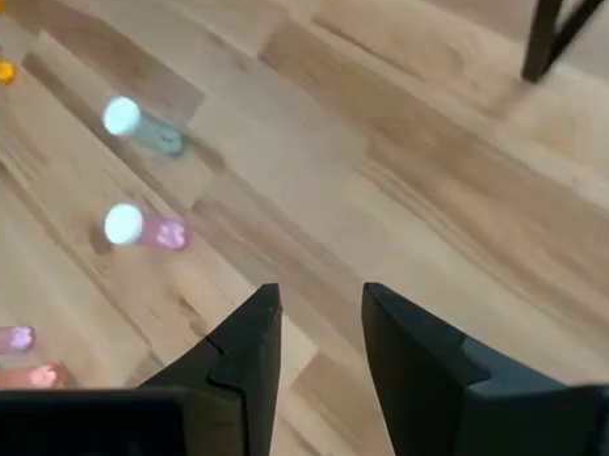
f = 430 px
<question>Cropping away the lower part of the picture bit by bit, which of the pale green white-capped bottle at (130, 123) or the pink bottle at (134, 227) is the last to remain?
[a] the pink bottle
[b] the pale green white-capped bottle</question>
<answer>[b]</answer>
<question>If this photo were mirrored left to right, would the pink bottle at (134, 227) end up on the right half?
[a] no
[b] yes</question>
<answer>[b]</answer>
